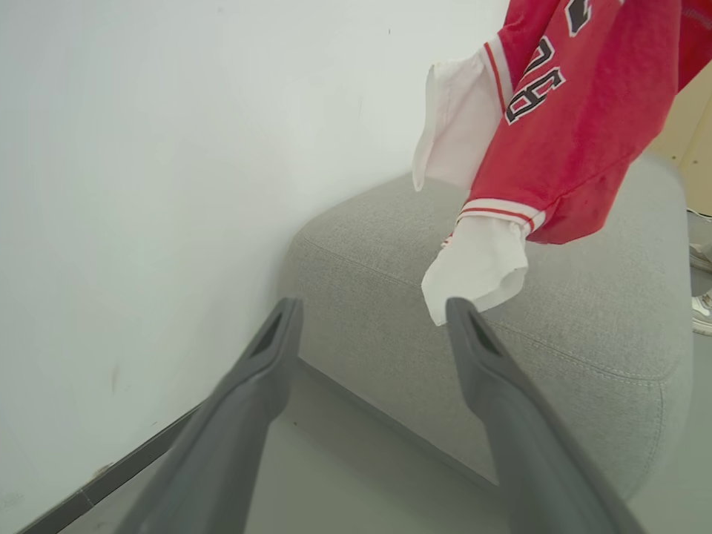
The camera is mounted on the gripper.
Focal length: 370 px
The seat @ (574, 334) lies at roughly 35.6 centimeters from the camera.
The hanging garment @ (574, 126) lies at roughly 24.0 centimeters from the camera.
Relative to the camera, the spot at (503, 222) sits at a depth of 25.7 centimeters.
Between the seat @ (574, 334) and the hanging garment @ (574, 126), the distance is 21.8 centimeters.
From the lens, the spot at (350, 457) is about 60.5 centimeters away.
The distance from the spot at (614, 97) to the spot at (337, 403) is 63.4 centimeters.
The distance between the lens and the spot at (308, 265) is 54.0 centimeters.
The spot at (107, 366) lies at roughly 48.8 centimeters from the camera.
